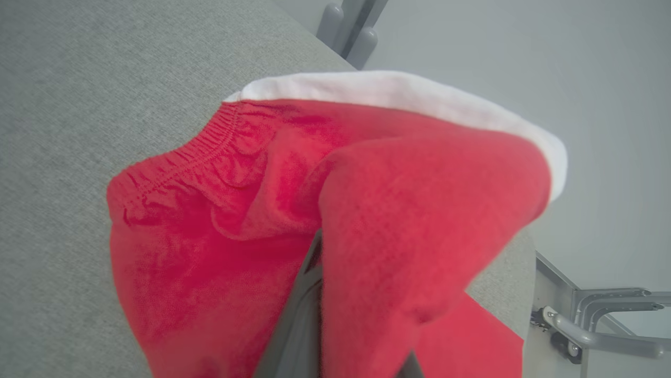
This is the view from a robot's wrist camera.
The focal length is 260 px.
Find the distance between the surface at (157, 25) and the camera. It's roughly 19.4 centimeters from the lens.
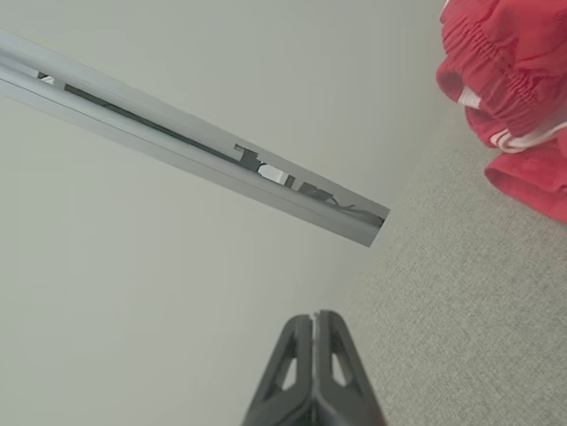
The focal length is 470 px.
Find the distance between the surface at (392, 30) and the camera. It's roughly 62.8 centimeters from the lens.
